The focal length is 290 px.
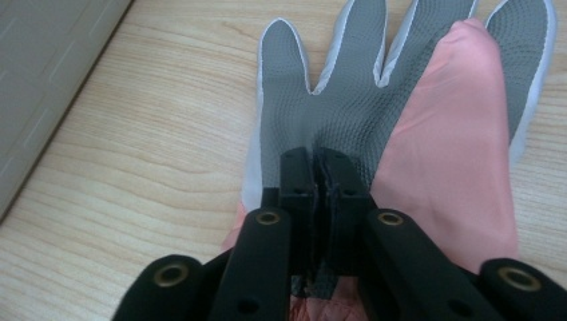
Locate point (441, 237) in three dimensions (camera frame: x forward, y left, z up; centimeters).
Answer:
(9.4, -5.2, -2.5)

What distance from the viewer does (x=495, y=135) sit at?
0.317 ft

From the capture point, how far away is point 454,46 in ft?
0.388

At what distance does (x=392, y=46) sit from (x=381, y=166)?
69 millimetres

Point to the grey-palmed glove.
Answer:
[348,100]

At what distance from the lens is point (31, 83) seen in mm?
154

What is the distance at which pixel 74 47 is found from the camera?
0.172 metres

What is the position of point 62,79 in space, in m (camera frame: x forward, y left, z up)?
(0.170, 0.130, 0.047)

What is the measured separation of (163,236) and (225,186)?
3.7cm

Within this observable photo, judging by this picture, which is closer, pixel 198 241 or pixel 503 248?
pixel 503 248

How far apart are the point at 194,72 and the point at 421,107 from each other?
0.126 meters

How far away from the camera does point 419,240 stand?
0.064m

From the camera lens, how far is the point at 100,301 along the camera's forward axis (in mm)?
132

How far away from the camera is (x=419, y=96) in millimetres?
120

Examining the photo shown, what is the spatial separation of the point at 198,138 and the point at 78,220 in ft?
0.246

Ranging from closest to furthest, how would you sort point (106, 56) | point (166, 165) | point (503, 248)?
point (503, 248) → point (166, 165) → point (106, 56)

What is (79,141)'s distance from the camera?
0.169 metres

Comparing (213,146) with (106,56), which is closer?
(213,146)
